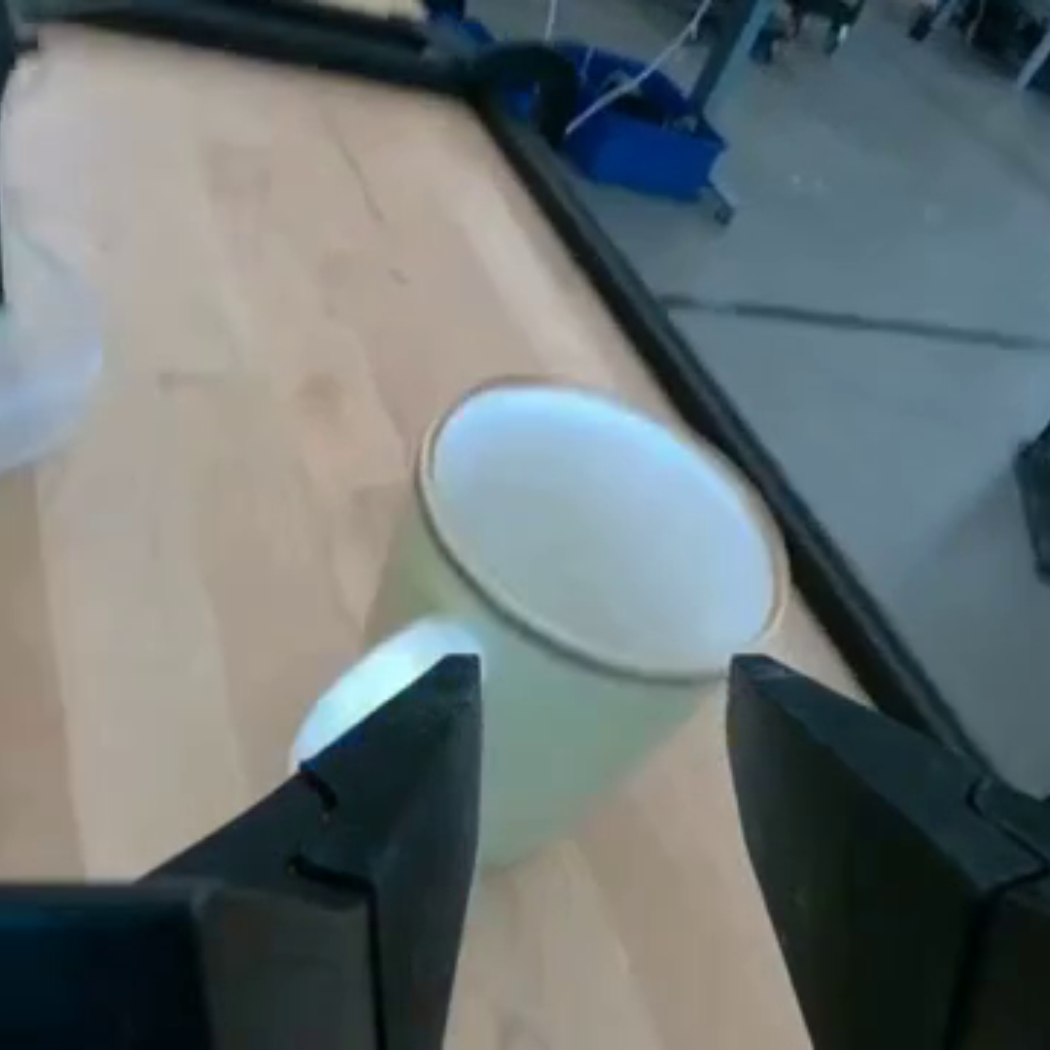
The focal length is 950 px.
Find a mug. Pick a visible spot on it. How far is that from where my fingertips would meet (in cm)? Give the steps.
Where the fingertips would meet: pixel (601, 692), depth: about 10.9 cm
Mug: pixel (584, 555), depth: about 21.4 cm
Ahead = object depth - fingertip depth = 21.4 - 10.9 = 10.5 cm
Right of the fingertips: about 0.6 cm
Down from the fingertips: about -1.3 cm
Total distance = sqrt(ahead^2 + right^2 + down^2) = sqrt(10.5^2 + 0.6^2 + (-1.3)^2) = 10.6 cm
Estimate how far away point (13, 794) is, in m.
0.245
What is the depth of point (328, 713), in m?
0.187
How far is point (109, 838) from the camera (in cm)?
24.6
